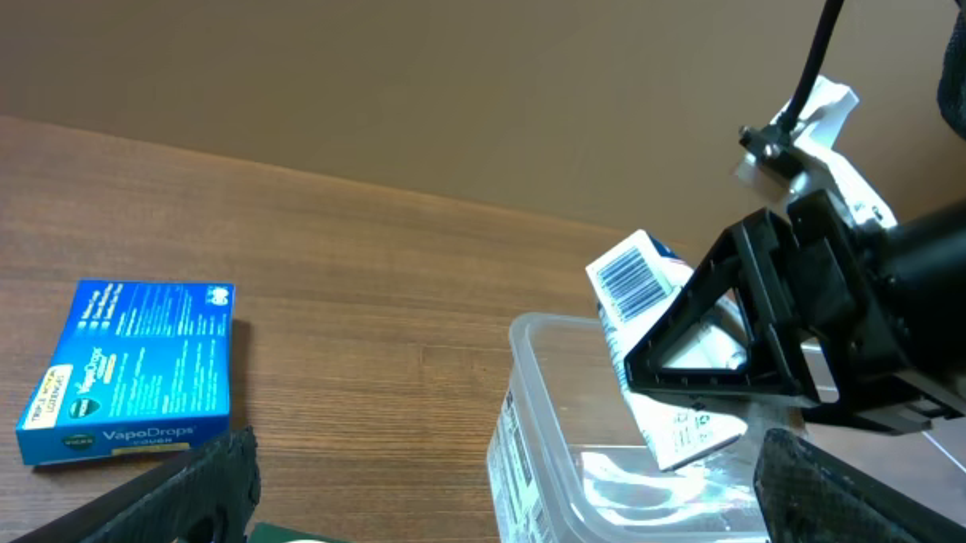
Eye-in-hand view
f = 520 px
<question>Would the container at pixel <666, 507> remain out ahead of the end effector after it moves 31 cm forward? Write 1 for yes and 0 for no.</question>
<answer>0</answer>
<question>how far ahead along the gripper direction is the blue box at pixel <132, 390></question>
<answer>About 12.6 cm.</answer>
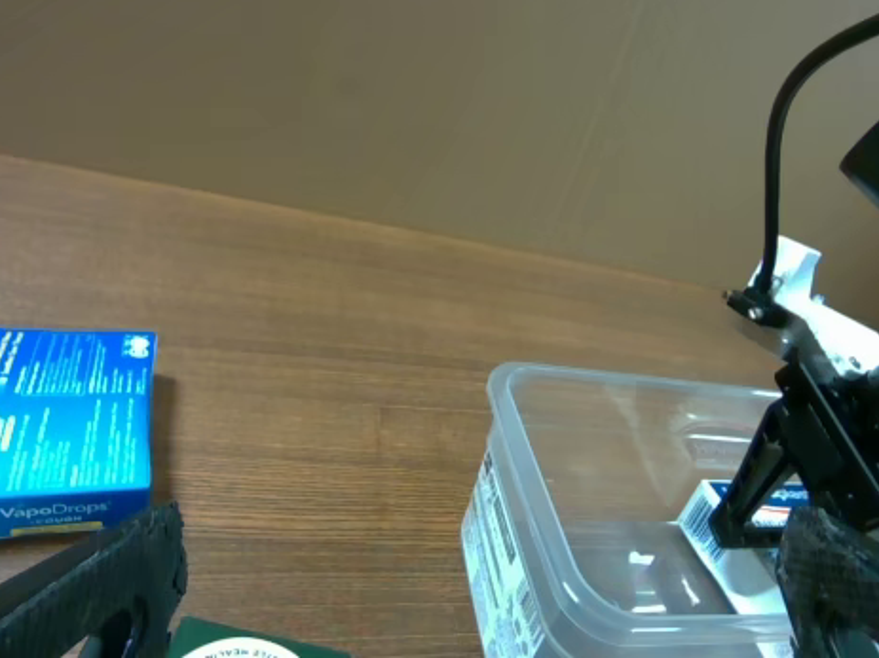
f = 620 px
<question>Would the container at pixel <608, 440> remain out ahead of the end effector after it moves 32 cm forward? Write 1 for yes and 0 for no.</question>
<answer>0</answer>
<question>how far ahead along the gripper direction is the blue box at pixel <35, 459></question>
<answer>About 12.6 cm.</answer>
